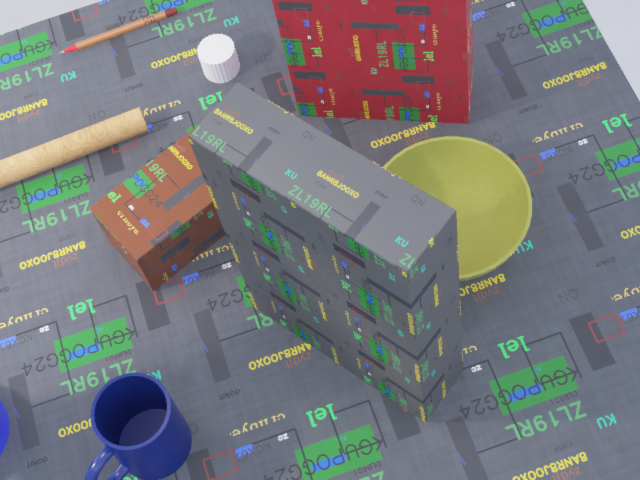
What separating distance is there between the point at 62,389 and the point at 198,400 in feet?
0.407

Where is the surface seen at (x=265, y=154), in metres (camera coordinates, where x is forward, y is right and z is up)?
(0.841, -0.037, 0.058)

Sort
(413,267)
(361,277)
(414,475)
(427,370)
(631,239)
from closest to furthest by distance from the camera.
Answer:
(413,267), (361,277), (427,370), (414,475), (631,239)

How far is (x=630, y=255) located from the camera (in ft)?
3.556

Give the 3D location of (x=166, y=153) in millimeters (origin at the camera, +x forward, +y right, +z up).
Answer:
(1117, -139, 78)

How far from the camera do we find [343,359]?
1046 millimetres

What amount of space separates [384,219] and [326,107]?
0.387 metres

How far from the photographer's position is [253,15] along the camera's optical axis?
1260 mm

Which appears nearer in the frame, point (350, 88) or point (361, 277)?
point (361, 277)

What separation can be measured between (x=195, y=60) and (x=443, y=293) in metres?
0.474

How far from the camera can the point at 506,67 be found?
1193 mm

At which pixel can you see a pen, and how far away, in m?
(122, 30), 1.262 m

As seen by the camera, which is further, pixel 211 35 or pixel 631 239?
pixel 211 35

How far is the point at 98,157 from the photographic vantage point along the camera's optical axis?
1.200 metres

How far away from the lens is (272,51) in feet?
4.053

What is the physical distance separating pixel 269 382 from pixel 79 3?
152.3 cm

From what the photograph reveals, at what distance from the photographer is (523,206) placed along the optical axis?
3.534 ft

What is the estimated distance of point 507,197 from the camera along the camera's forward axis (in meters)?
1.100
